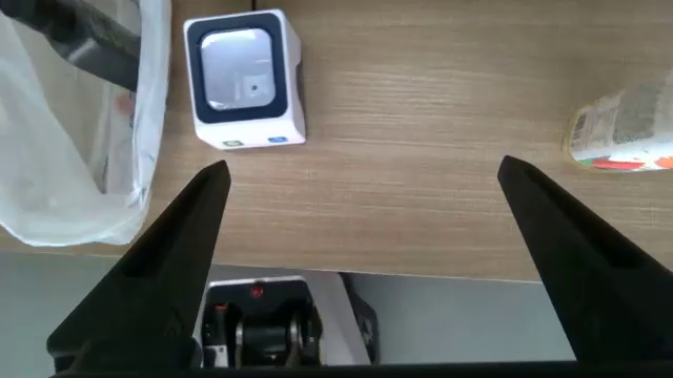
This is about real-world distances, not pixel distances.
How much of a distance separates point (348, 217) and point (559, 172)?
215 millimetres

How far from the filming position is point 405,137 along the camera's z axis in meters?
0.347

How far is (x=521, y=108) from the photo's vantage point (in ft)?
1.120

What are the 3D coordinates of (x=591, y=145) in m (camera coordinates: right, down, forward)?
(0.228, -0.038, 0.302)

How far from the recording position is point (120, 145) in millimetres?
359

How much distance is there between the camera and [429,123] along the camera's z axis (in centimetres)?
34.6

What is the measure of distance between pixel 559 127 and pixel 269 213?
11.97 inches

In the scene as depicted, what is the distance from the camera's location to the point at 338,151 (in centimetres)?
35.1

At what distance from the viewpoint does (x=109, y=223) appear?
313mm

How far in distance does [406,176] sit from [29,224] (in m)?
0.332

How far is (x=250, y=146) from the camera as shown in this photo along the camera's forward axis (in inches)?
13.39

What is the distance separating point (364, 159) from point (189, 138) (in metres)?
0.186

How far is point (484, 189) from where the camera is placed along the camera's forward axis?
1.116 feet

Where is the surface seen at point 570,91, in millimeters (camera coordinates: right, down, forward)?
(236, -96, 340)
